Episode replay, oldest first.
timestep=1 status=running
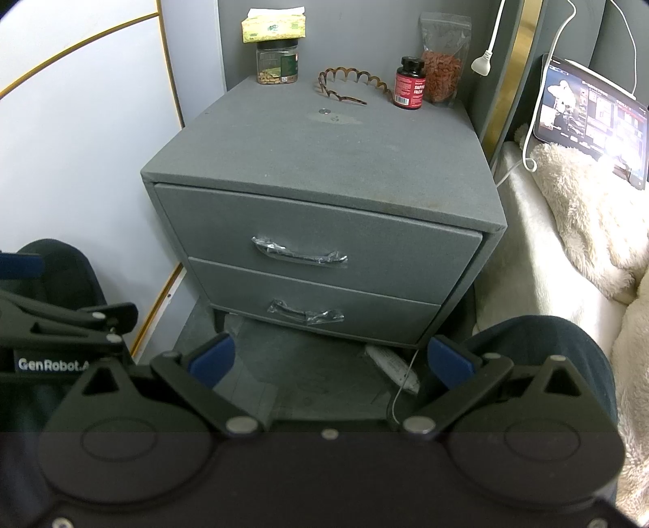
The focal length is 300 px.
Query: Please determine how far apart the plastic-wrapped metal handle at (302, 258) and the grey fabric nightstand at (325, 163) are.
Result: About 0.132 m
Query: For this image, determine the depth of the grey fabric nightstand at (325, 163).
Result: About 0.372 m
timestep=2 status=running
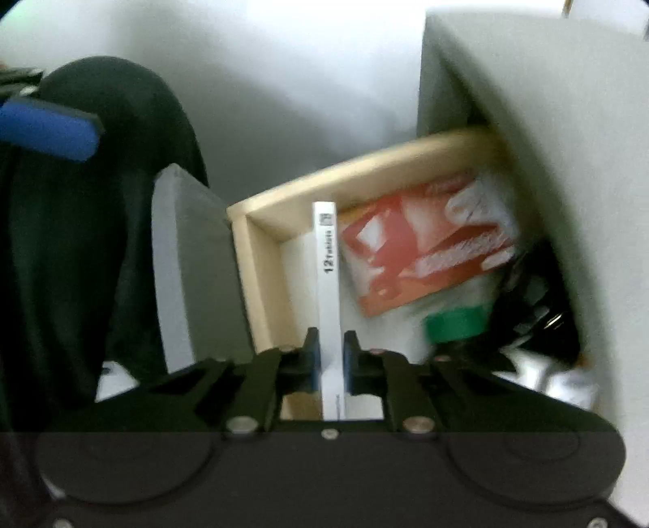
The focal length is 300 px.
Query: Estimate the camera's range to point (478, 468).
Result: About 0.042 m
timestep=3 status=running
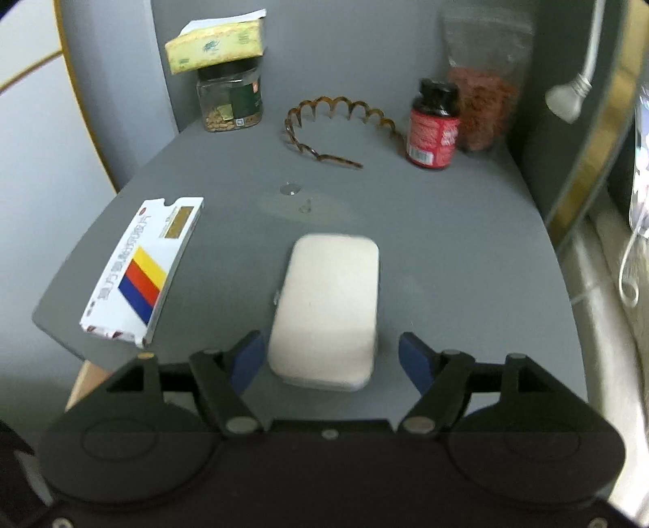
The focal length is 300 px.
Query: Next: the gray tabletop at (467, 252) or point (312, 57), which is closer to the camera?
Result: The gray tabletop at (467, 252)
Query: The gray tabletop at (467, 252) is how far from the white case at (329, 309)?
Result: About 0.137 m
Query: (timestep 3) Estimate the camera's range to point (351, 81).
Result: About 0.387 m
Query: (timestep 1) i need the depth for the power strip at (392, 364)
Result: About 0.673 m
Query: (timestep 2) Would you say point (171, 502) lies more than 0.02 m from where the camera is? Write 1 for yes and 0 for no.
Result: 1
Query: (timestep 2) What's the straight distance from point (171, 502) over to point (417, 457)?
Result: About 0.044 m
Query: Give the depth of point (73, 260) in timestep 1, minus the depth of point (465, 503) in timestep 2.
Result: 0.187 m
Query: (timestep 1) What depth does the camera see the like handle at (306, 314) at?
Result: About 0.567 m
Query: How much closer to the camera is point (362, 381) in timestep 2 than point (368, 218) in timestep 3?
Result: 0.174 m
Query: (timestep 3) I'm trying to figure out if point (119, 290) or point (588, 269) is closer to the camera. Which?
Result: Point (119, 290)
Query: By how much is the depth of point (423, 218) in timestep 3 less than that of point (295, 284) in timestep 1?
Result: 0.230 m
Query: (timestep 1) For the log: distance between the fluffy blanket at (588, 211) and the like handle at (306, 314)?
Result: About 0.511 m
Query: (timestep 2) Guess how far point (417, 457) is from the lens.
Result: About 0.047 m
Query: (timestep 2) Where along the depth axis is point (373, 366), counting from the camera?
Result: About 0.096 m
